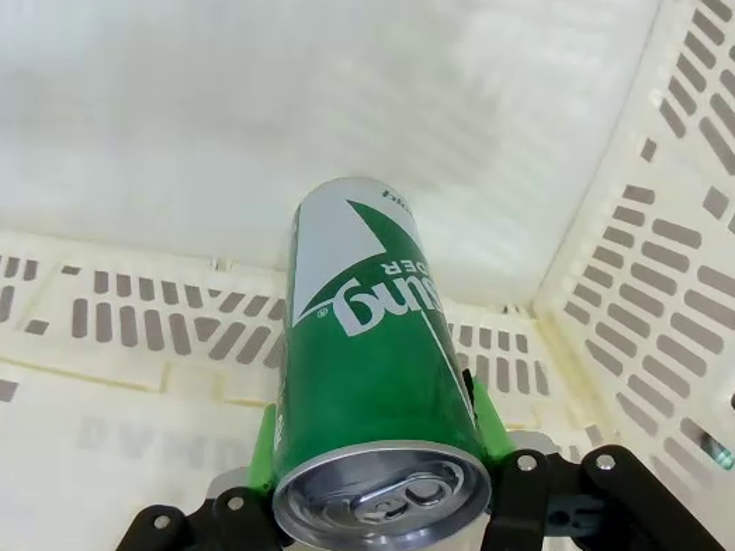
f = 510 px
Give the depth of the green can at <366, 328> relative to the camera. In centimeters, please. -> Roughly 13.3 cm
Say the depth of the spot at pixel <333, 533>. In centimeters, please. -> Roughly 12.0 cm
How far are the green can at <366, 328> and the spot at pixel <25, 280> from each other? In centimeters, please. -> Roughly 17.5 cm
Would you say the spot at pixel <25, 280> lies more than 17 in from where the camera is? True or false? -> False
